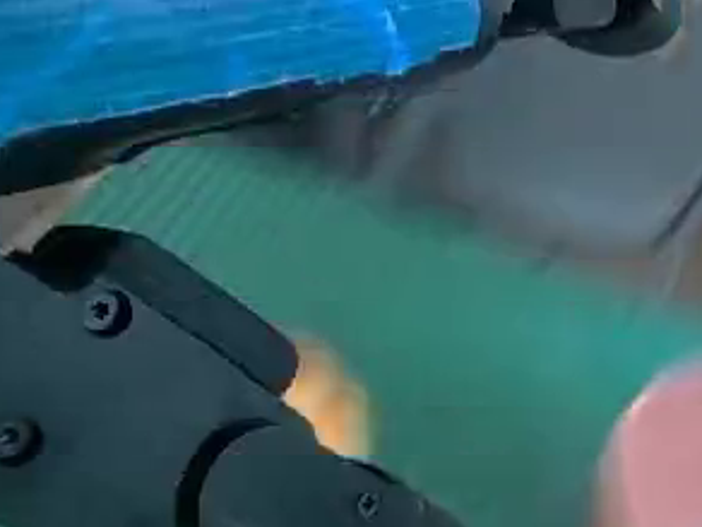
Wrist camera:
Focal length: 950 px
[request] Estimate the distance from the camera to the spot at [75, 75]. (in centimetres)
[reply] About 6.2cm
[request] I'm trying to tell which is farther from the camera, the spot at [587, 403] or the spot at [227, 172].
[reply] The spot at [227, 172]
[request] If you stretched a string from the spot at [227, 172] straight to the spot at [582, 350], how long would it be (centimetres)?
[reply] About 21.3cm
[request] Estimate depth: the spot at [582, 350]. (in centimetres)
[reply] About 48.5cm
